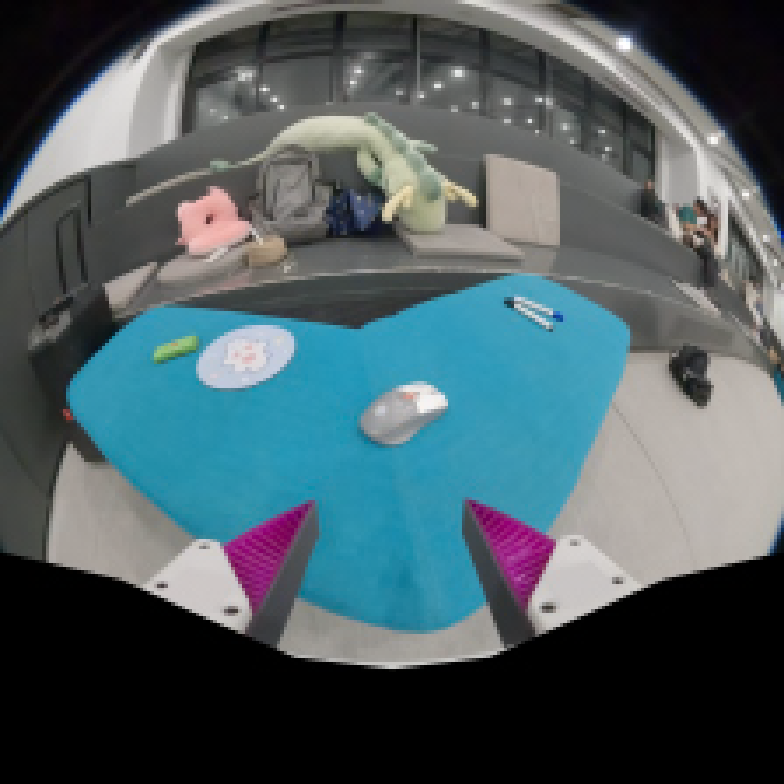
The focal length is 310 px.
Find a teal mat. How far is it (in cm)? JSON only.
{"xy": [334, 474], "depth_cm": 35.4}
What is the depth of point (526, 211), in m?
1.26
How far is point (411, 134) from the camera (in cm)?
103.9
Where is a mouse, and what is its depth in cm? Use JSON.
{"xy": [404, 414], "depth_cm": 38.6}
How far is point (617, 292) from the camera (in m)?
1.05
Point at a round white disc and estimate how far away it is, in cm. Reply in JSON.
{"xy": [246, 355], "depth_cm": 52.3}
